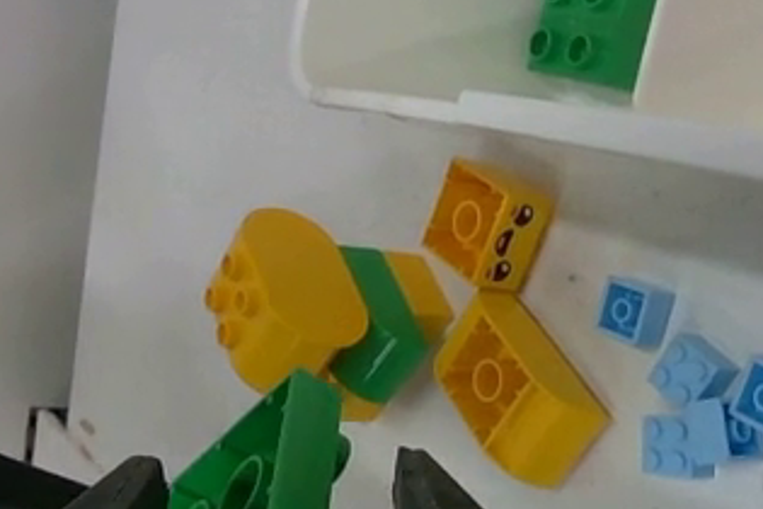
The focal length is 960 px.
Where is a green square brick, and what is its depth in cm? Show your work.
Location: (386, 357)
Edges: (374, 400), (388, 265)
Size in the image = sqrt((388 - 374)^2 + (400 - 265)^2) = 136 px
Actual size: about 4.8 cm
Distance from the camera = focal length * actual size / size in the image = 960 * 4.8 / 136 = 33.9 cm
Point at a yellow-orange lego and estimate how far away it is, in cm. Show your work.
Location: (519, 393)
Edges: (459, 322), (573, 463)
Size in the image = sqrt((573 - 459)^2 + (463 - 322)^2) = 181 px
Actual size: about 5.6 cm
Distance from the camera = focal length * actual size / size in the image = 960 * 5.6 / 181 = 29.7 cm
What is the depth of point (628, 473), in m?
0.27
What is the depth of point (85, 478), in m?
0.66
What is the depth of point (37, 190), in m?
0.74
